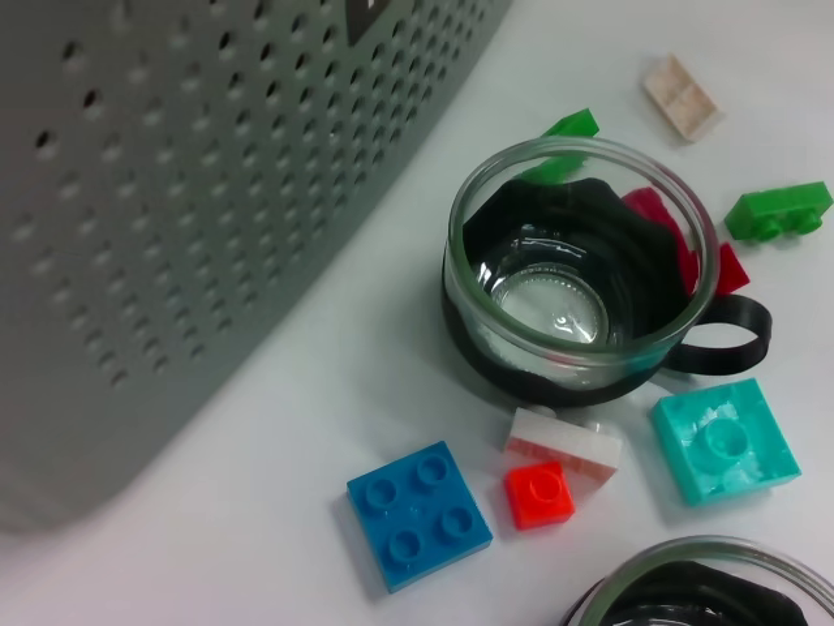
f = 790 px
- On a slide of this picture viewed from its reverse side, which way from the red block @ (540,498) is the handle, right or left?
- left
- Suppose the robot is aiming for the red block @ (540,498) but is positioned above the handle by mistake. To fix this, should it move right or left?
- left
